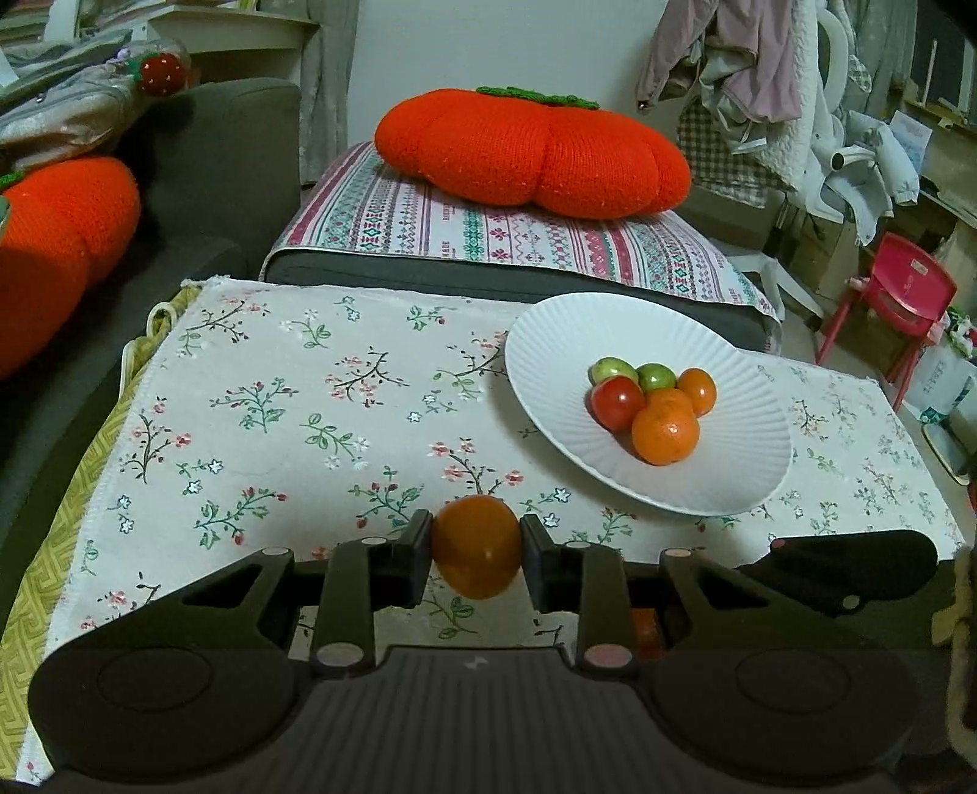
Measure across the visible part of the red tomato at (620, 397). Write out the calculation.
Physical size ≈ 3.5 cm
Opposite edges: (597, 421), (635, 383)
Size in the image = √((635 - 597)² + (421 - 383)²) = 54 px
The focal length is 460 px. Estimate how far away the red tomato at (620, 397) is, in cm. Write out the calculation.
Distance from the camera = focal length · physical size / size in the image = 460 · 3.5 / 54 = 29.8 cm
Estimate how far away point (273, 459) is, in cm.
24.9
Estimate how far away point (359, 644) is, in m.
0.064
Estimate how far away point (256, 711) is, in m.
0.045
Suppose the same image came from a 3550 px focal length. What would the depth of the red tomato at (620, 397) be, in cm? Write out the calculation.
Distance from the camera = focal length · physical size / size in the image = 3550 · 3.5 / 54 = 230.1 cm
